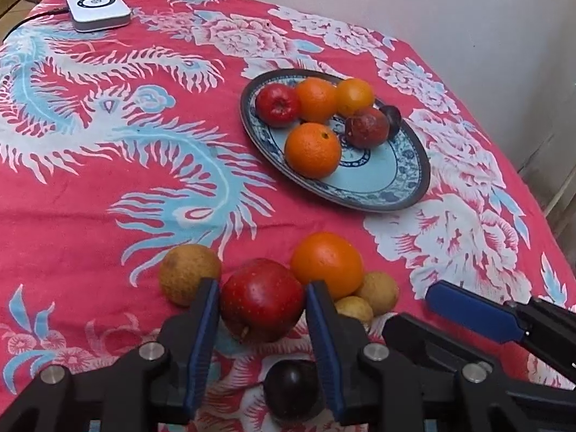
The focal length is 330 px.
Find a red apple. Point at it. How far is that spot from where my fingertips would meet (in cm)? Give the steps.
Where the fingertips would meet: pixel (257, 289), depth ≈ 13.1 cm
Red apple: pixel (262, 305), depth ≈ 11.0 cm
Forward = object depth − fingertip depth = 11.0 − 13.1 = -2.1 cm
Right of the fingertips ≈ 0.1 cm
Down from the fingertips ≈ 0.0 cm
Total distance = √(forward² + right² + down²) = √((-2.1)² + 0.1² + 0.0²) = 2.1 cm
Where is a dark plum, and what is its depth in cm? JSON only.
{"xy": [289, 388], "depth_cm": 10.6}
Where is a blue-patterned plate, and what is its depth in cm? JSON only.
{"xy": [387, 185], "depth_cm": 21.9}
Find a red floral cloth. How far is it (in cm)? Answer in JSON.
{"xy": [56, 169], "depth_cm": 16.2}
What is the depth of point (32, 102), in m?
0.185
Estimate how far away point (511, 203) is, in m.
0.270
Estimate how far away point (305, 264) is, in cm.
14.2
